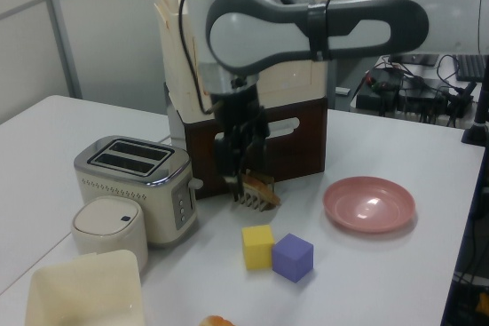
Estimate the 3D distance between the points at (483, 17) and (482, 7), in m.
0.010
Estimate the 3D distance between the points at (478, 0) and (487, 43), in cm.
4.9
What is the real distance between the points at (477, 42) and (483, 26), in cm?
2.1
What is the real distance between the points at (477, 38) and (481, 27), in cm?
1.4
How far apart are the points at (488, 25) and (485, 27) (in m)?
0.004
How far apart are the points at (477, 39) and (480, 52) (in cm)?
2.7
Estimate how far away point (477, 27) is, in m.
0.573
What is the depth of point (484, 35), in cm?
57.5
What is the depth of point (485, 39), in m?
0.579
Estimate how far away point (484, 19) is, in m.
0.565
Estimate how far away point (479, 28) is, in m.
0.573
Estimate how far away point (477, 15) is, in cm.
56.7
